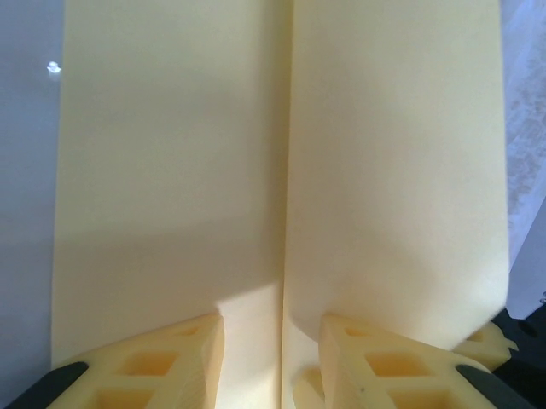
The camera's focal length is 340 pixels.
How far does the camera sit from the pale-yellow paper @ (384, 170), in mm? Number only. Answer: 95
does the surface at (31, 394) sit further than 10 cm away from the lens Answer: No
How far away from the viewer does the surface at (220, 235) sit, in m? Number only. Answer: 0.083
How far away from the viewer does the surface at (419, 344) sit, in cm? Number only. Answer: 7.1
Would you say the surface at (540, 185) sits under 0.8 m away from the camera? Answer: Yes
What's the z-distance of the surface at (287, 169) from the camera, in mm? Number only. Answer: 97
